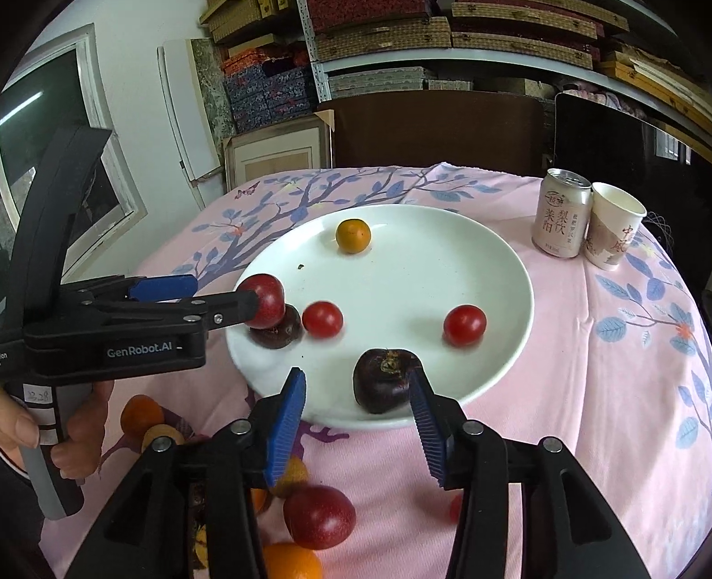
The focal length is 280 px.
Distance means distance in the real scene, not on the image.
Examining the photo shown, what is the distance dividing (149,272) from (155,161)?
102.1 cm

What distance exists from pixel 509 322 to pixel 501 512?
0.530ft

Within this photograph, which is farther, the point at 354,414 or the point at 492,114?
the point at 492,114

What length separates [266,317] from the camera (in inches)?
7.26

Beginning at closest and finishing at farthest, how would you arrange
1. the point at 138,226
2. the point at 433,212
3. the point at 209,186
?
the point at 433,212 → the point at 138,226 → the point at 209,186

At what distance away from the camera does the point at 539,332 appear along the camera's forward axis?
19.0 cm

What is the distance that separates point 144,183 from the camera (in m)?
0.952

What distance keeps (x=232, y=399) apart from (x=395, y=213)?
9.95 inches

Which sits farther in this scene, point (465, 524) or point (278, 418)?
point (278, 418)

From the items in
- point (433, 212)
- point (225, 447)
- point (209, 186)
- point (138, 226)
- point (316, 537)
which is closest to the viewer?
point (225, 447)

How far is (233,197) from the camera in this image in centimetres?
55.7

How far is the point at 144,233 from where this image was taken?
1.011 metres

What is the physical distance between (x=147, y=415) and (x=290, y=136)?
3.954ft

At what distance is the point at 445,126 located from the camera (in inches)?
33.77

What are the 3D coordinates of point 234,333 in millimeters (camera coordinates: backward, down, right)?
(-202, 34, -95)

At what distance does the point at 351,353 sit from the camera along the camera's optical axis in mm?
203

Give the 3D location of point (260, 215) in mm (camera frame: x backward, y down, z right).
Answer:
(-436, -124, -160)

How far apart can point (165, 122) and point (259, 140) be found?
0.516m

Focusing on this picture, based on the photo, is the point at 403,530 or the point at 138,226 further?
the point at 138,226

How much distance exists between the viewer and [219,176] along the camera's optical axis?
1.322 m

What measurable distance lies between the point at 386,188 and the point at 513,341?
333 mm

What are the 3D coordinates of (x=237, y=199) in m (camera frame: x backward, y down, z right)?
(-0.538, -0.195, -0.254)

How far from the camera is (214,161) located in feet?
4.148
